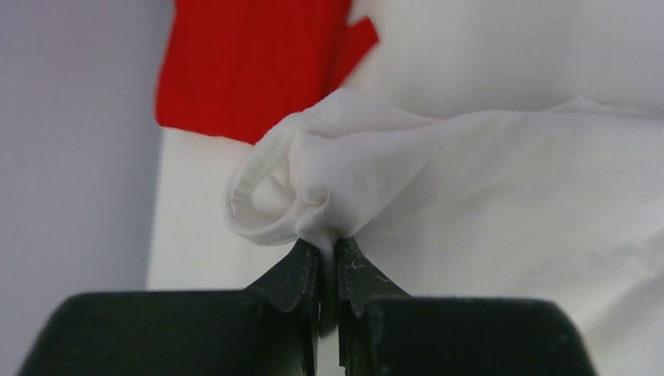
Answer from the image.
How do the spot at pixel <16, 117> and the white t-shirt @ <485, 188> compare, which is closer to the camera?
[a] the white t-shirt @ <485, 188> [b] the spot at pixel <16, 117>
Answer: a
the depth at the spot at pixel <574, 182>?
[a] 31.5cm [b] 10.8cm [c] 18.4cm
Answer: c
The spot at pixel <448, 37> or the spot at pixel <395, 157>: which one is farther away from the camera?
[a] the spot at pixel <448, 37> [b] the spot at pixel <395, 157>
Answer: a
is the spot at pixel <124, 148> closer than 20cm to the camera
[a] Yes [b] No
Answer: b
